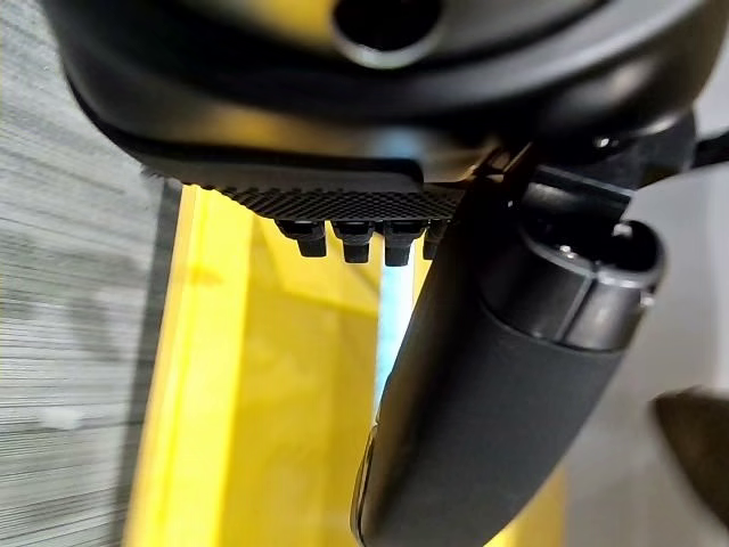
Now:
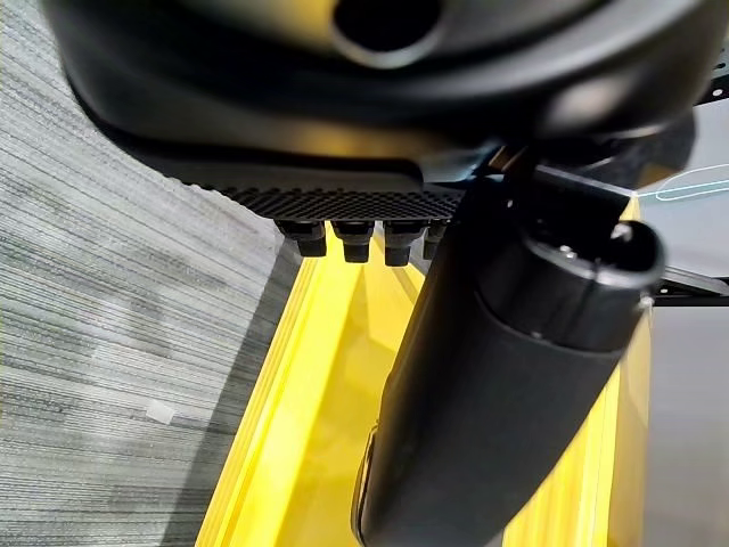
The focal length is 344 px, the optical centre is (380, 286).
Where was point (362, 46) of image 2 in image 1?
on the gripper
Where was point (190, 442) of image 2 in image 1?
[110, 441]
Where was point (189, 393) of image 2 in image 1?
[93, 391]
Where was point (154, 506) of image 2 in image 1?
[87, 512]
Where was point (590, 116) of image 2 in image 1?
on the gripper
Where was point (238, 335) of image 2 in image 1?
[135, 317]
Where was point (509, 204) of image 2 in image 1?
on the gripper
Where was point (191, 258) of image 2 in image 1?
[43, 239]
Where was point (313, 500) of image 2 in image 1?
[257, 464]
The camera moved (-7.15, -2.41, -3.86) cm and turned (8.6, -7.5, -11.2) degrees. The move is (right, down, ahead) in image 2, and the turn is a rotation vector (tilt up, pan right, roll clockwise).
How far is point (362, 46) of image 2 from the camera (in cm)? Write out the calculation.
Match in image 1: it moves with the camera, so can't triangulate
Depth: about 4.6 cm
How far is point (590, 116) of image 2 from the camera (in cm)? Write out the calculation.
Match in image 1: it moves with the camera, so can't triangulate
Depth: about 4.9 cm
